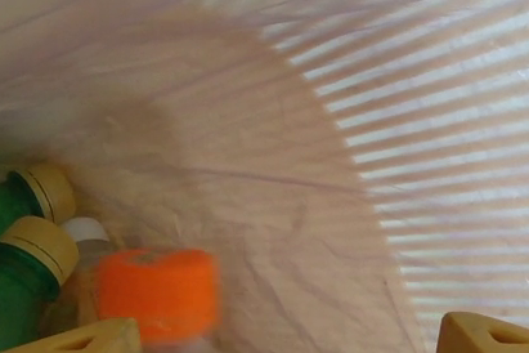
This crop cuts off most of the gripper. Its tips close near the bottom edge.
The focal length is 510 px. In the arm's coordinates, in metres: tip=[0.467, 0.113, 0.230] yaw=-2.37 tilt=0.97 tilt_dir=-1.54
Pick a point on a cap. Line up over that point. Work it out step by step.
Cap: pixel (36, 236)
Spot straight below the gripper: (41, 304)
Error right in the picture ≈ -0.002 m
Error up in the picture ≈ 0.026 m
Picture right, in the arm's axes = (cos(yaw), sin(yaw)) = (cos(-2.37), sin(-2.37)) = (-0.717, -0.697)
Picture up, in the arm's axes = (-sin(yaw), cos(yaw)) = (0.697, -0.717)
Move = error right × picture right + error up × picture up = -0.002 × (-0.717, -0.697) + 0.026 × (0.697, -0.717) = (0.020, -0.017) m
Target = tip + move = (0.467, 0.113) + (0.020, -0.017) = (0.487, 0.096) m
Length of the move = √(0.020² + (-0.017)²) = 0.026 m
Already lined up (within 0.02 m)? 0.026 ≥ 0.02, so no
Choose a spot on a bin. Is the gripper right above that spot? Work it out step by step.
Bin: pixel (385, 75)
Spot straight below the gripper: (41, 304)
Error right in the picture ≈ 0.032 m
Error up in the picture ≈ 0.058 m
Picture right, in the arm's axes = (cos(yaw), sin(yaw)) = (cos(-2.37), sin(-2.37)) = (-0.717, -0.697)
Picture up, in the arm's axes = (-sin(yaw), cos(yaw)) = (0.697, -0.717)
Move = error right × picture right + error up × picture up = 0.032 × (-0.717, -0.697) + 0.058 × (0.697, -0.717) = (0.017, -0.064) m
Target = tip + move = (0.467, 0.113) + (0.017, -0.064) = (0.484, 0.049) m
Length of the move = √(0.017² + (-0.064)²) = 0.066 m
Lined up (within 0.02 m)? 0.066 ≥ 0.02, so no
